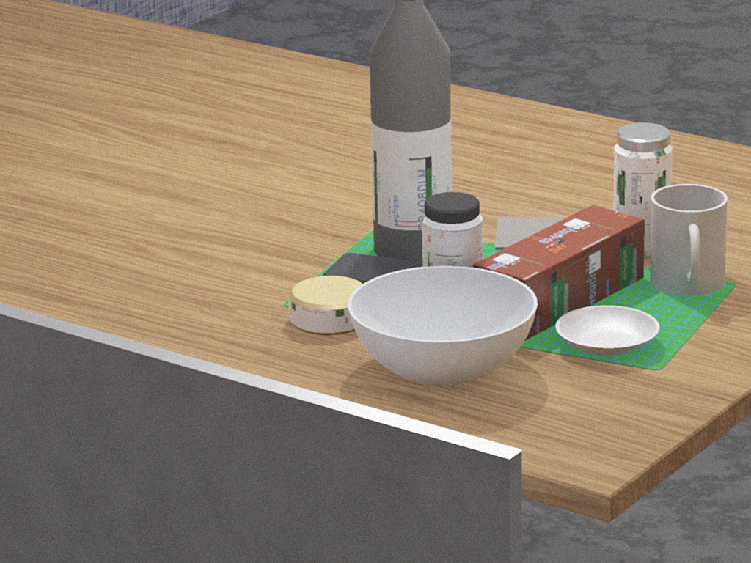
1. Before I go further, how long is the mug at [688, 240] (metres)? Tell me briefly.
around 0.13 m
2. will need to grip the mug at [688, 240], how wide is it
[metres] Answer in a sentence.
That'd be about 0.08 m.
